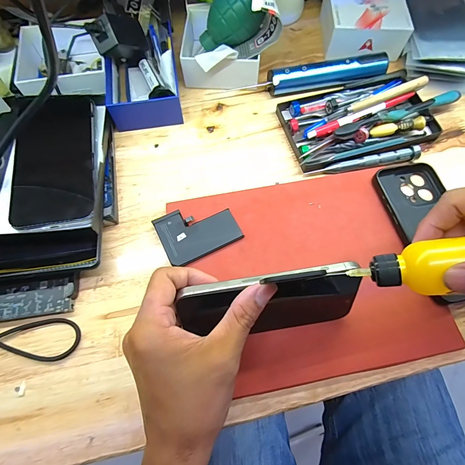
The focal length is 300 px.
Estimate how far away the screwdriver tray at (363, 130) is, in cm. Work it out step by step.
Opposite edges: (283, 131), (461, 96)
Physical span ≈ 21.5 cm
Span in the image = √((461 − 283)² + (131 − 96)²) = 181 px
Depth = focal length × physical span ÷ span in the image = 300 × 21.5 ÷ 181 = 35.6 cm
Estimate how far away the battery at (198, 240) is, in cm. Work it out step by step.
Opposite edges: (162, 246), (232, 214)
Physical span ≈ 7.7 cm
Span in the image = √((232 − 162)² + (246 − 214)²) = 77 px
Depth = focal length × physical span ÷ span in the image = 300 × 7.7 ÷ 77 = 30.0 cm
